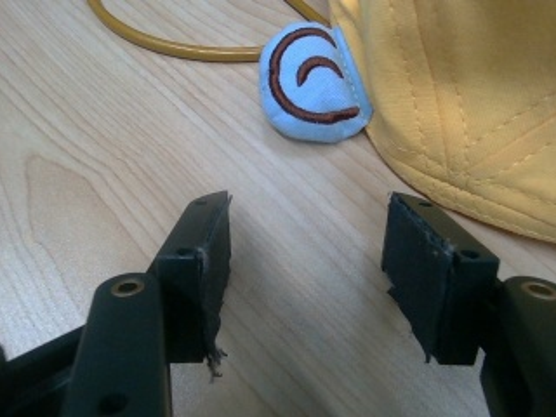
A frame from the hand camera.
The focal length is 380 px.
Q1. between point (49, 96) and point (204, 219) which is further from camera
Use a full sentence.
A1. Comparing point (204, 219) and point (49, 96), the more distant object is point (49, 96).

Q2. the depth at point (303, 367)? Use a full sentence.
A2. The distance from the camera to point (303, 367) comes out to 9.6 centimetres.

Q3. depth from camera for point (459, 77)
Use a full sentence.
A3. Point (459, 77) lies at roughly 10.3 centimetres from the camera.

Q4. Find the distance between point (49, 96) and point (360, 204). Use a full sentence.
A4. Between point (49, 96) and point (360, 204), the distance is 12.4 centimetres.

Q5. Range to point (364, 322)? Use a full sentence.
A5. Along the camera's viewing axis, point (364, 322) is 10.2 centimetres out.

